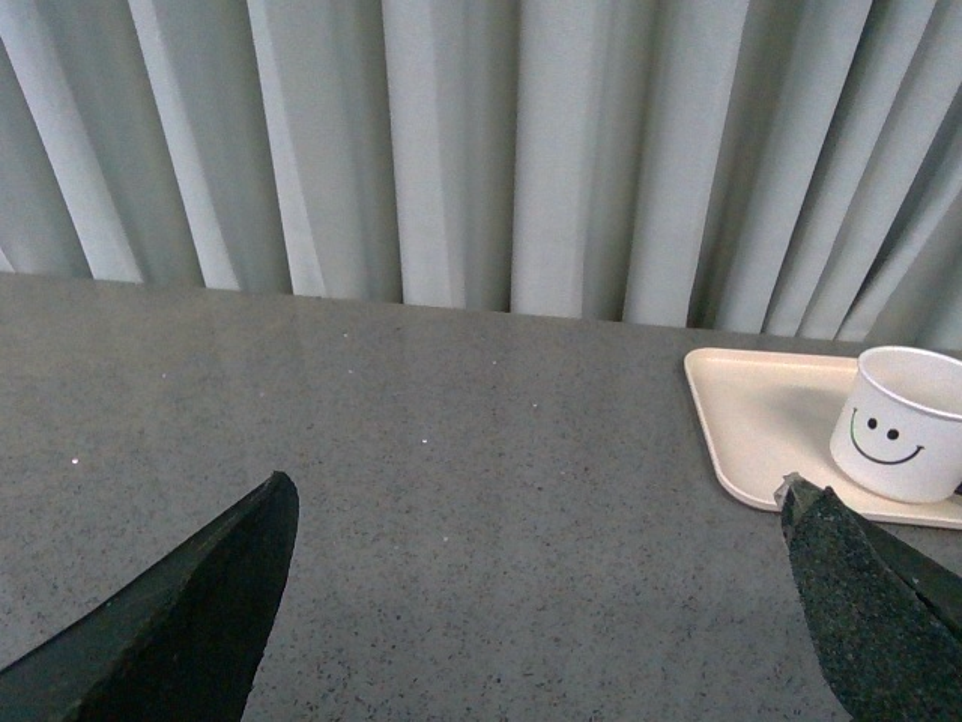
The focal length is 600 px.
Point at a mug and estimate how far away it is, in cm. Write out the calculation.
Position in the image: (896, 436)
Edge pixels: (895, 346), (895, 500)
Size in pixels = 500 - 346 = 154 px
Real size ≈ 11.6 cm
Depth = focal length · real size / size in pixels = 600 · 11.6 / 154 = 45.2 cm
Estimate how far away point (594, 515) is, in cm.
42.2
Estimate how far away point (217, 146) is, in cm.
63.3
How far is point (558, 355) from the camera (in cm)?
61.6
